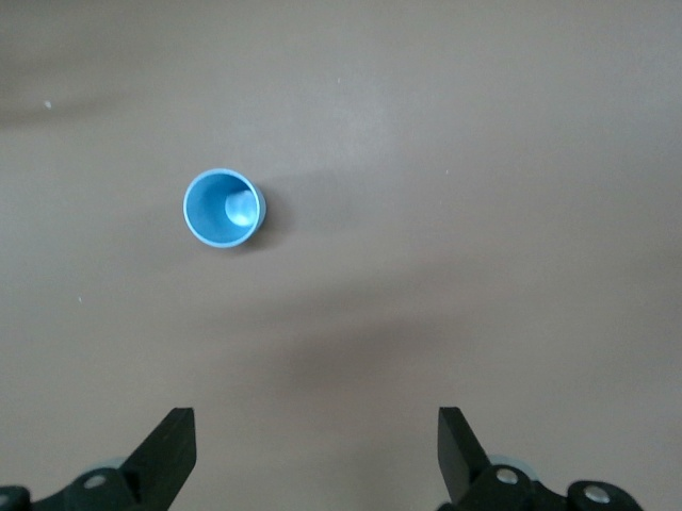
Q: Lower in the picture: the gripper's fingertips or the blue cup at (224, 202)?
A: The gripper's fingertips.
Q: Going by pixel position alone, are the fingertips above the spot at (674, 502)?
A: Yes.
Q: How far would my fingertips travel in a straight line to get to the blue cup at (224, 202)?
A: ~411 millimetres.
